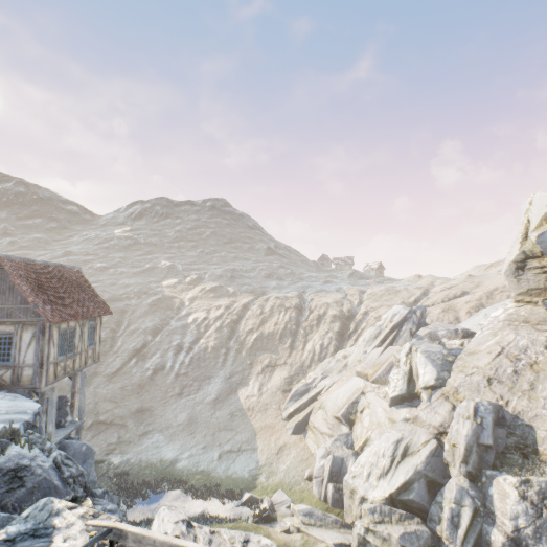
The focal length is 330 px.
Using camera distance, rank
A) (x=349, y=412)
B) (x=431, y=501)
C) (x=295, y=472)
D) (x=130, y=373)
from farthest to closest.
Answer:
(x=130, y=373), (x=349, y=412), (x=295, y=472), (x=431, y=501)

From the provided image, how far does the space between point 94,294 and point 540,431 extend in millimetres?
26298

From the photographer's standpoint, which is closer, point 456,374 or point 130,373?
point 456,374

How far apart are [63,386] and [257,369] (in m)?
21.2

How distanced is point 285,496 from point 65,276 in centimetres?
1997

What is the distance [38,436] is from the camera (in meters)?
10.7

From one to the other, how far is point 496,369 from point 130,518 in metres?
24.9

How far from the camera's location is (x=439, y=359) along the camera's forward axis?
980 inches

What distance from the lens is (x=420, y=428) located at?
71.3 ft

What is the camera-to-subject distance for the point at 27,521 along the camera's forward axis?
20.2 feet

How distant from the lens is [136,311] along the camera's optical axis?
54.3 metres

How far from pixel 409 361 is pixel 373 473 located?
9.06 m

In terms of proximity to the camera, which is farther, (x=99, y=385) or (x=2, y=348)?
(x=99, y=385)

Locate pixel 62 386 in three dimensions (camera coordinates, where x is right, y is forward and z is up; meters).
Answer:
(-22.63, 36.36, -12.11)

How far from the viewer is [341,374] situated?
1364 inches

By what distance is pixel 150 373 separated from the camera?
39.5m

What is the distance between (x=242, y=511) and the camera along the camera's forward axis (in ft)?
71.9

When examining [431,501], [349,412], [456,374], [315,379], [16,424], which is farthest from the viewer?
[315,379]

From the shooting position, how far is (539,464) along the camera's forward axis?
1590 centimetres

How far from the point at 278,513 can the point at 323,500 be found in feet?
10.1

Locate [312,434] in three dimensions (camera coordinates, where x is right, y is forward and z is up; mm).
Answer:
(3327, 29246, -13864)

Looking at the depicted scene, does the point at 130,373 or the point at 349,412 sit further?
the point at 130,373

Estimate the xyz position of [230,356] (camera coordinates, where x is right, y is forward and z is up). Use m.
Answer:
(-5.59, 43.99, -10.78)
